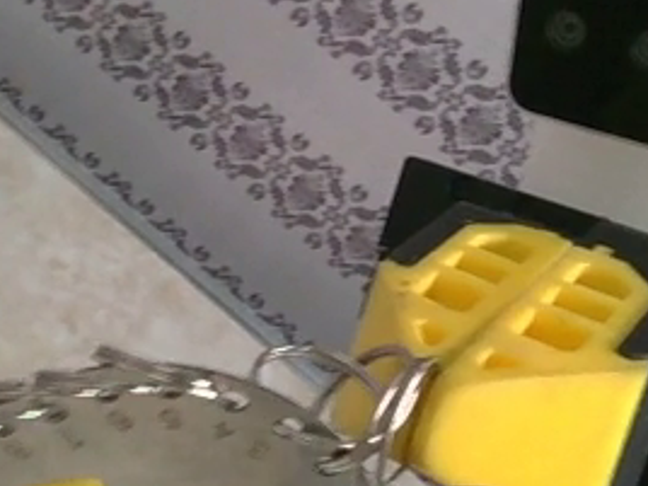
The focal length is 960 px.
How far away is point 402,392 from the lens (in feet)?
0.489

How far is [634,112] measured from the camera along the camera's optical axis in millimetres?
205

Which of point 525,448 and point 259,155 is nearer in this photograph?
point 525,448

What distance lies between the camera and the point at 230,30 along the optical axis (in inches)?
27.62

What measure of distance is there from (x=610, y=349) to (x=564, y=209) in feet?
0.195

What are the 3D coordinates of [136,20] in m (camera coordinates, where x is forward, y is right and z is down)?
(0.716, -0.144, -0.171)

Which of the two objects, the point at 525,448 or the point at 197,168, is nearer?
the point at 525,448

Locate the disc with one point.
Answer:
(117, 446)

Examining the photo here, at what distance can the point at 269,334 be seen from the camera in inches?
29.57

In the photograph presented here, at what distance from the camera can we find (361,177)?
0.725 m

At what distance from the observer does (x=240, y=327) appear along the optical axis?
696 mm

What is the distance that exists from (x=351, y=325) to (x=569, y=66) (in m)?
0.585

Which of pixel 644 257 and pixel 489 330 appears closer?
pixel 489 330

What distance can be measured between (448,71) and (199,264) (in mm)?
264

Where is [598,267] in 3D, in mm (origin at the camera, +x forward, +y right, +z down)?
(185, 52, 4)

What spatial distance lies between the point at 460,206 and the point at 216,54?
0.537 meters

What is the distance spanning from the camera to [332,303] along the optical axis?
0.778 metres

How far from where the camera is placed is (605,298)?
17.6 cm
